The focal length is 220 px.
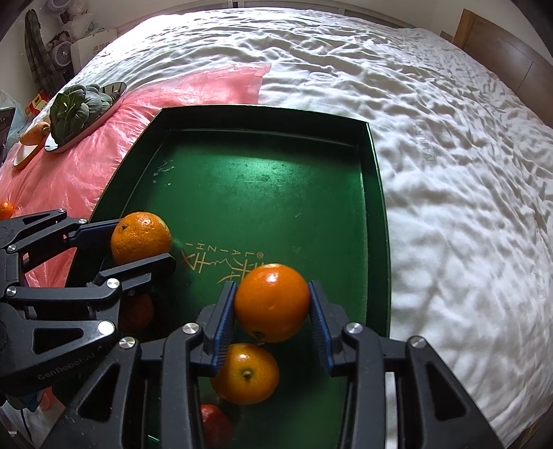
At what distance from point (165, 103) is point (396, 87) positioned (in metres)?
0.354

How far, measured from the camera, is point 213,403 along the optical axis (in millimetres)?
101

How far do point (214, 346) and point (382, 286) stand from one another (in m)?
0.101

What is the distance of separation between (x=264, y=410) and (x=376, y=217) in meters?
0.152

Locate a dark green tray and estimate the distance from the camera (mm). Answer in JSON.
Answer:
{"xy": [279, 190], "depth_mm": 180}

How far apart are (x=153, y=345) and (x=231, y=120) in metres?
0.209

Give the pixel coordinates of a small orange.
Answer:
(5, 209)

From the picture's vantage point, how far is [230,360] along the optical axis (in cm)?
8.9

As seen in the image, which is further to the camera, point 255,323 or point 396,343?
point 255,323

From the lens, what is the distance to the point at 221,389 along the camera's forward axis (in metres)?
0.083

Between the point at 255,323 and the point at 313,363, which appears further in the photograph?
the point at 313,363

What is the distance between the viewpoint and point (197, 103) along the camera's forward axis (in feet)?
0.734

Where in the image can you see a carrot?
(33, 133)

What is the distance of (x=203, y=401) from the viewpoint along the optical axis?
10.2cm

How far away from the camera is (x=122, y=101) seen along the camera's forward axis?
257 mm

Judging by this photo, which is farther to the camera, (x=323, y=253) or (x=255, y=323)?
(x=323, y=253)

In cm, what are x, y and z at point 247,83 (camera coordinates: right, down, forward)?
(-3.3, -16.2, 21.4)

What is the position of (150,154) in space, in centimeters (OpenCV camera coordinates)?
(-13.1, -7.4, 19.5)

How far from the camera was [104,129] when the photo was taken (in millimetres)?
216

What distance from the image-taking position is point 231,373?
0.084 meters
